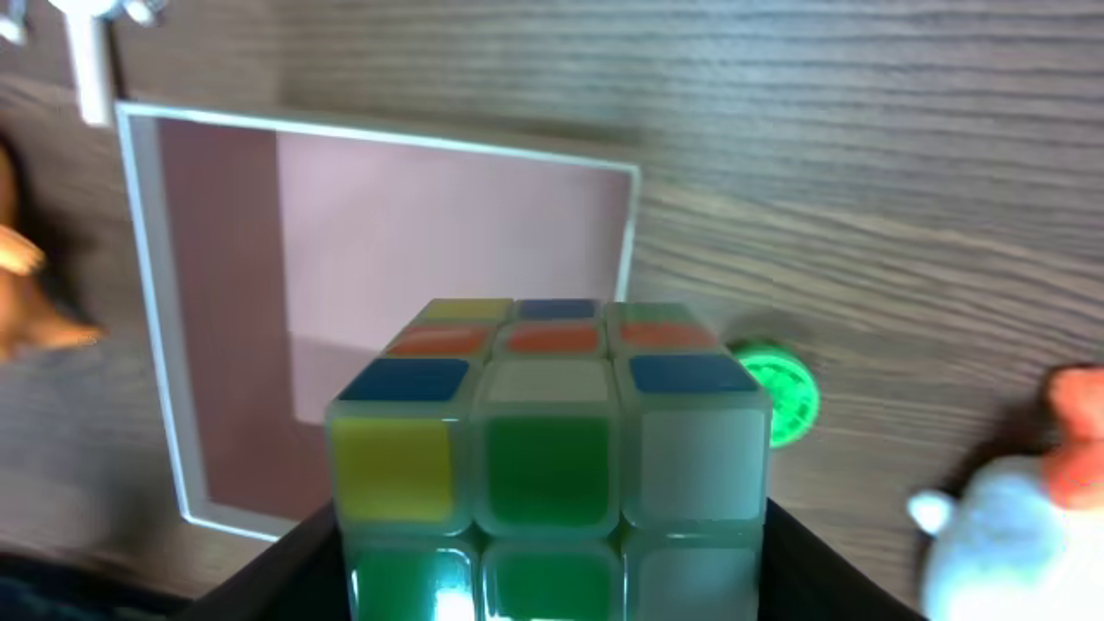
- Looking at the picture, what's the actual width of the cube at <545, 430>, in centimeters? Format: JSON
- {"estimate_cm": 1.8}
